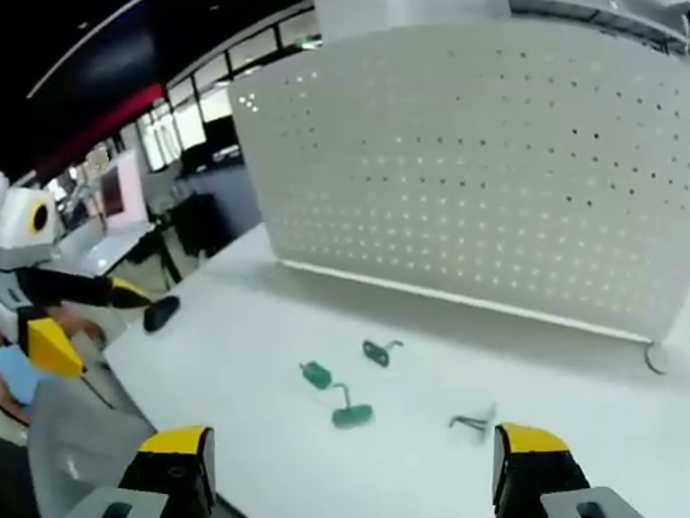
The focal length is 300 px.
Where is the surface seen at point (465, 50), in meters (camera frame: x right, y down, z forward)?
(0.123, -0.224, 0.240)

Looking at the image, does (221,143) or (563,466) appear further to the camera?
(221,143)

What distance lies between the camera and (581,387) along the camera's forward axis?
0.24m

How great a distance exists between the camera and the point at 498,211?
320 millimetres

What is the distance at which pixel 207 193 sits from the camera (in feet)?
8.45

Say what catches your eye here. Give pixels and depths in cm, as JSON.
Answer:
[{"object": "pale metal hook", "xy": [472, 422], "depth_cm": 25.4}, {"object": "green hooks", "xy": [351, 415], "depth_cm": 28.7}, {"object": "white pegboard", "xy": [489, 166], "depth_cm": 29.9}]

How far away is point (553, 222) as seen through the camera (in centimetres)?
28.5

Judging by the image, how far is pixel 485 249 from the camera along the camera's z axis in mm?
355

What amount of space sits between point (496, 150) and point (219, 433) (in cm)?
45.5

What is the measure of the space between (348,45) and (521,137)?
0.23m

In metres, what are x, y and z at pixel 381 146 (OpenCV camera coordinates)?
(0.045, -0.144, 0.361)

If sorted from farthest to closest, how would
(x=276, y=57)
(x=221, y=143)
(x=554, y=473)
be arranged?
(x=276, y=57)
(x=221, y=143)
(x=554, y=473)

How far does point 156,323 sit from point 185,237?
2.40 m

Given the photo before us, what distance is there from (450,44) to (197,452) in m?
0.37

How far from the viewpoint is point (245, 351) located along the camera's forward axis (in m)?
0.41

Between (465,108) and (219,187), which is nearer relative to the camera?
(465,108)

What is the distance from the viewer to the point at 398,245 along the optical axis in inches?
16.95

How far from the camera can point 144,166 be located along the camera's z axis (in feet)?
15.13
